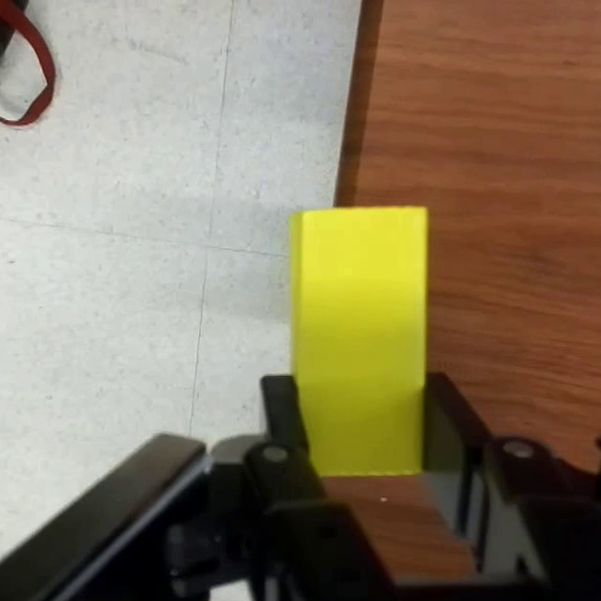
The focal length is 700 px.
- the yellow block located at (x=357, y=245) grasp width (cm): 3
- measured depth of the yellow block located at (x=357, y=245) (cm): 16
- max dimension of the yellow block located at (x=357, y=245) (cm): 6
